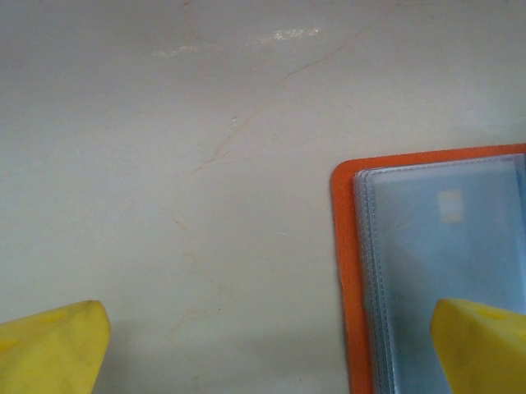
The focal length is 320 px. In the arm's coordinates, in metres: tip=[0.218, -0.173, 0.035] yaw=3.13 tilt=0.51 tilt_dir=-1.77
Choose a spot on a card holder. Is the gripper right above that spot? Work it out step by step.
Card holder: at (343, 271)
Going straight down, the gripper lands at: (262, 297)
Gap right in the image ≈ 0.029 m
Gap up in the image ≈ 0.008 m
Image right, in the arm's axes = (cos(yaw), sin(yaw)) = (cos(3.13), sin(3.13)) = (-1.000, 0.012)
Image up, in the arm's axes = (-sin(yaw), cos(yaw)) = (-0.012, -1.000)
Move = gap right × image right + gap up × image up = 0.029 × (-1.000, 0.012) + 0.008 × (-0.012, -1.000) = (-0.029, -0.008) m
Goal = tip + move = (0.218, -0.173) + (-0.029, -0.008) = (0.189, -0.181) m
Distance to move = √((-0.029)² + (-0.008)²) = 0.030 m
Lined up (within 0.02 m)? 0.030 ≥ 0.02, so no
